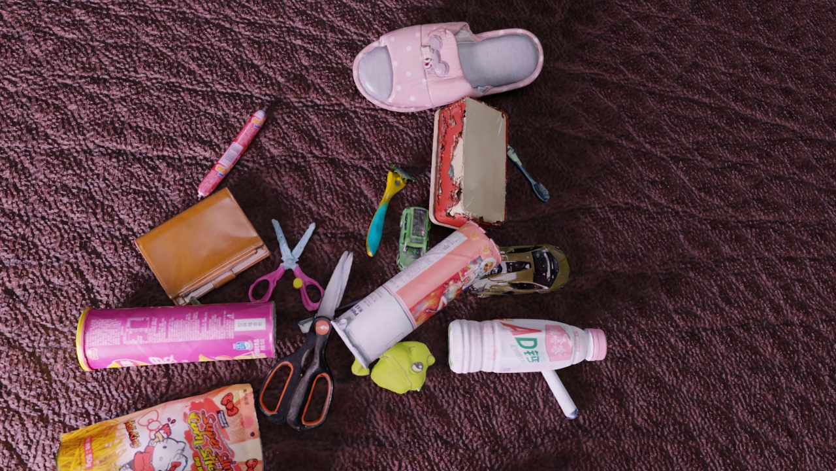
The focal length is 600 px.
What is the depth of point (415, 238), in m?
0.783
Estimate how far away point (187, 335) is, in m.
0.667
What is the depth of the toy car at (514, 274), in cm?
81.6
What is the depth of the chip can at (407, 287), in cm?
73.5
